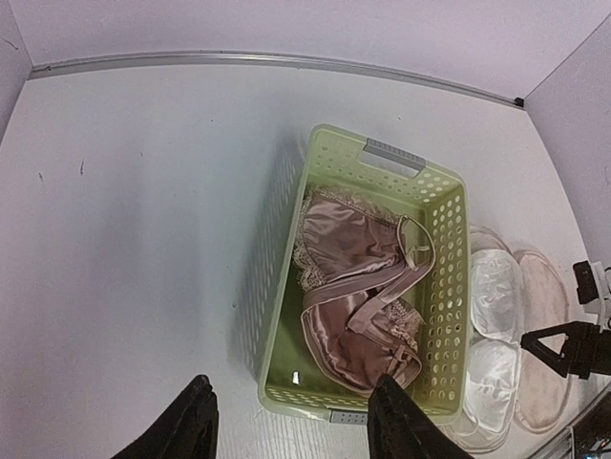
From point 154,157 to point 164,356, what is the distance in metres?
0.236

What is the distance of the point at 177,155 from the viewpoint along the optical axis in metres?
0.385

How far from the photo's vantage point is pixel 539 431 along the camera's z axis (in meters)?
0.353

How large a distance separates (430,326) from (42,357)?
444mm

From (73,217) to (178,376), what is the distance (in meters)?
0.218

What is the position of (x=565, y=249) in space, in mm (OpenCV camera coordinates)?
(559, 51, 520)

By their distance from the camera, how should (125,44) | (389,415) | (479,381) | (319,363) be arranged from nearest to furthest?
1. (389,415)
2. (319,363)
3. (479,381)
4. (125,44)

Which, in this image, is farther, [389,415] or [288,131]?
[288,131]

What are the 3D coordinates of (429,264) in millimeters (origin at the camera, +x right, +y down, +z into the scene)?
(148, 44, 345)

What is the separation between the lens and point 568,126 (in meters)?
0.596

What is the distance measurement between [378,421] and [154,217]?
1.086 ft

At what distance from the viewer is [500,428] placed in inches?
12.21

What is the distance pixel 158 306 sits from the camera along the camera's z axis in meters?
0.314

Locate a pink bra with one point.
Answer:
(353,297)

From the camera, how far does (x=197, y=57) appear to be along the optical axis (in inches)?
18.48

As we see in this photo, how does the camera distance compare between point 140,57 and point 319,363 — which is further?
point 140,57

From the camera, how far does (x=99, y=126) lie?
374mm

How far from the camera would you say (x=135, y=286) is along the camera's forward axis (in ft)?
1.033
